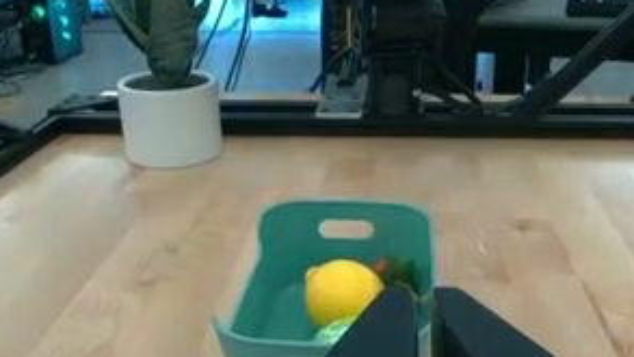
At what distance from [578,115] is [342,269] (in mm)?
455

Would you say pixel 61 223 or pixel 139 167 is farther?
pixel 139 167

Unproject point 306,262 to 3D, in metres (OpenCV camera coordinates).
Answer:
(-0.006, 0.053, 0.437)

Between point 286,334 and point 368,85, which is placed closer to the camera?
point 286,334

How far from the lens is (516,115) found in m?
0.731

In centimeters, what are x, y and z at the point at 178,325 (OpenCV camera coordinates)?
(-8.2, 8.8, 42.2)

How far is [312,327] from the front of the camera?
15.86 inches

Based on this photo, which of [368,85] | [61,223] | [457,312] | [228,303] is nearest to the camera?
[457,312]

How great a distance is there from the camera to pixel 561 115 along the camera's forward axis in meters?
0.737

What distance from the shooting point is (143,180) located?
646 mm

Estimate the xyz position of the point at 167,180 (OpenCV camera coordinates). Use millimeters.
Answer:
(-134, 3, 645)

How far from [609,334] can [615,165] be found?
0.294 meters

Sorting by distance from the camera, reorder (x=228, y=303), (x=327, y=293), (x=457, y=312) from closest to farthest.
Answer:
1. (x=457, y=312)
2. (x=327, y=293)
3. (x=228, y=303)

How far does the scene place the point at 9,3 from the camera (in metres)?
4.136

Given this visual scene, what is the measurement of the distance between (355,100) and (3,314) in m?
0.450

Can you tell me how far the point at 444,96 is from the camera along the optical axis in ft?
2.475

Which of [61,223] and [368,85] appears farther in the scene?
[368,85]

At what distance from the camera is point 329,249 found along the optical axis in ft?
1.426

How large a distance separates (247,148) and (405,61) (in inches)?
7.32

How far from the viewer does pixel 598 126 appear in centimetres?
71.5

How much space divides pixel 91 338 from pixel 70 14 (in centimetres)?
428.0

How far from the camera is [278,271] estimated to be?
42.8 centimetres

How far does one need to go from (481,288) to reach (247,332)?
0.161m
